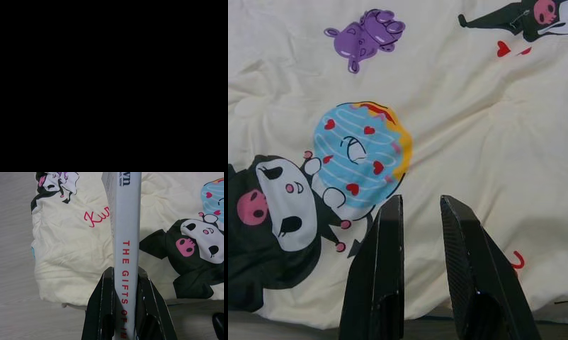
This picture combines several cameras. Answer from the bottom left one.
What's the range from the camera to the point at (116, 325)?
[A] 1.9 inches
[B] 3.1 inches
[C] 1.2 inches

B

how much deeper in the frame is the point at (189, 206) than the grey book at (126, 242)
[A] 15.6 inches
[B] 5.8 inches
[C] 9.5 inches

C

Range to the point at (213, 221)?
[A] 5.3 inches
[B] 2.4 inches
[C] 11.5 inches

C

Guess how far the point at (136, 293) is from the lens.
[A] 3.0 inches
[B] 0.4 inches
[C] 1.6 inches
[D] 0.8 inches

A

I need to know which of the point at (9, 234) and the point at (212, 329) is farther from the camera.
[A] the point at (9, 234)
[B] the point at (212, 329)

A

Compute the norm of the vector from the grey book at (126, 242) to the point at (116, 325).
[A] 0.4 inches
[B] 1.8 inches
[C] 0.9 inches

B

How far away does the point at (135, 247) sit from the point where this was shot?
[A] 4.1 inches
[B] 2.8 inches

B

